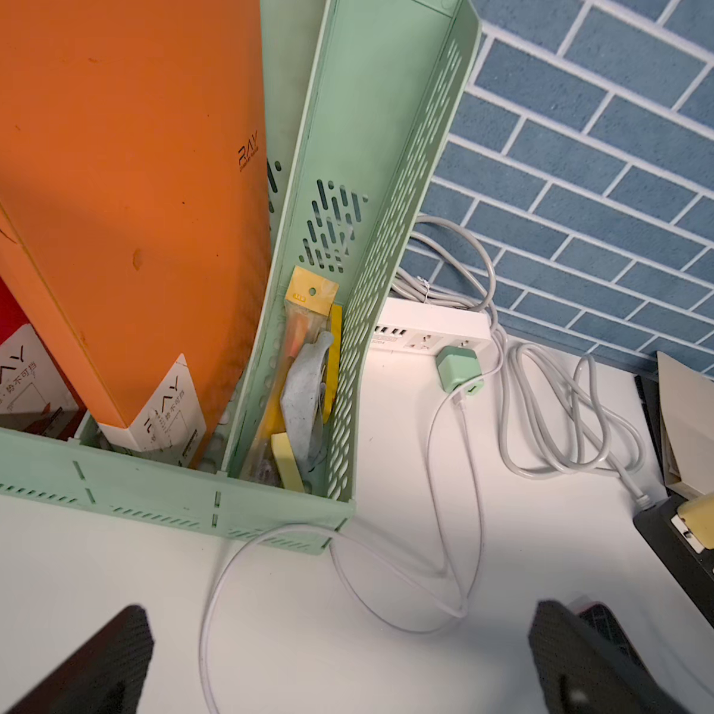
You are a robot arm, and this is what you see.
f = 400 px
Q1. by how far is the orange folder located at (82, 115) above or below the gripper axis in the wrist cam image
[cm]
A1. For the arm to point straight at the orange folder located at (82, 115), its up/down shift in the gripper's own frame is 10.5 cm up.

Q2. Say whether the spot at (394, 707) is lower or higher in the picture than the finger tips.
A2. In the picture, the spot at (394, 707) appears lower than the finger tips.

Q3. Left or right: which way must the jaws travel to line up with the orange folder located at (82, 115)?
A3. The lateral correction needed for the orange folder located at (82, 115) is to the left.

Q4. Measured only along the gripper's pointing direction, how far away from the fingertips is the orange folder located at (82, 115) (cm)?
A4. Moving straight along its axis, the tool tip reaches the level of the orange folder located at (82, 115) after 11.8 cm.

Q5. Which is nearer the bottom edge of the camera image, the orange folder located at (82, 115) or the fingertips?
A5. The fingertips are nearer the bottom of the camera image than the orange folder located at (82, 115).

